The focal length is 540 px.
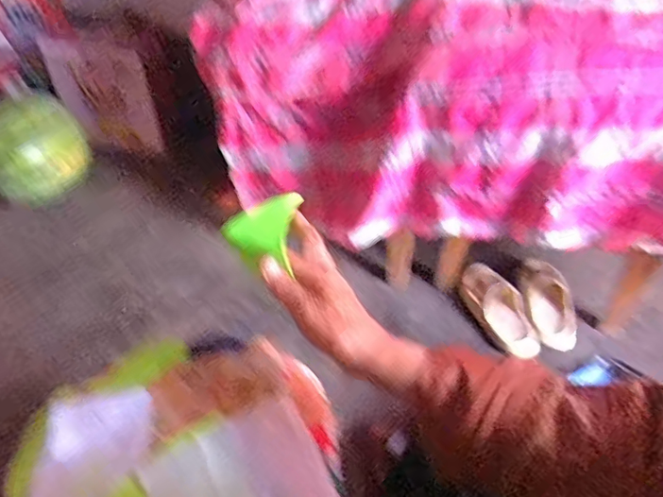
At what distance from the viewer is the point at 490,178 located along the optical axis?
82.9 cm

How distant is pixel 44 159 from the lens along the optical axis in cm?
127.6

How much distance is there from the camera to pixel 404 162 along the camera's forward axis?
878 millimetres

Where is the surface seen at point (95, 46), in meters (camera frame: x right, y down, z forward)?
(-0.586, -0.501, 1.348)

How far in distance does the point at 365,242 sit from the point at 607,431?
2.286 ft

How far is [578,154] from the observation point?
2.477ft

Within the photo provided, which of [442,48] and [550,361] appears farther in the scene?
[550,361]

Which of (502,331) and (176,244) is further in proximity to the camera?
(176,244)

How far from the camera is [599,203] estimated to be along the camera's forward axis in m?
0.793

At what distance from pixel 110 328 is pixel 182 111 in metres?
0.600

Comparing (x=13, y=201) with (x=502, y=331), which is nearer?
(x=502, y=331)

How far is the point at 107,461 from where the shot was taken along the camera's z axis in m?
0.473

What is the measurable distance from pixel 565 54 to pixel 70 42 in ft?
4.016

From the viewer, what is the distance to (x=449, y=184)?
2.860 ft

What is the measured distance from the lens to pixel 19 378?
1.099 m

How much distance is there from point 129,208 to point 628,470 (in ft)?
4.078

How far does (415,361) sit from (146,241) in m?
1.015

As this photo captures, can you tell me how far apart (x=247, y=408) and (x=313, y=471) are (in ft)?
0.271

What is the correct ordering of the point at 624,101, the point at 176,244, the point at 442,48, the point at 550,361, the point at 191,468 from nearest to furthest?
the point at 191,468
the point at 624,101
the point at 442,48
the point at 550,361
the point at 176,244

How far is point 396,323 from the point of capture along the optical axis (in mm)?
1148

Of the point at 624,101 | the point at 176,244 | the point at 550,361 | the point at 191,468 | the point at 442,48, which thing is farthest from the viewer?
the point at 176,244

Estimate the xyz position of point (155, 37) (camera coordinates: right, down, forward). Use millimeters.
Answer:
(-433, -519, 1333)

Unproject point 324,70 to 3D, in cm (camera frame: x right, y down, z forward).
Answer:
(-1.2, -29.6, 90.0)
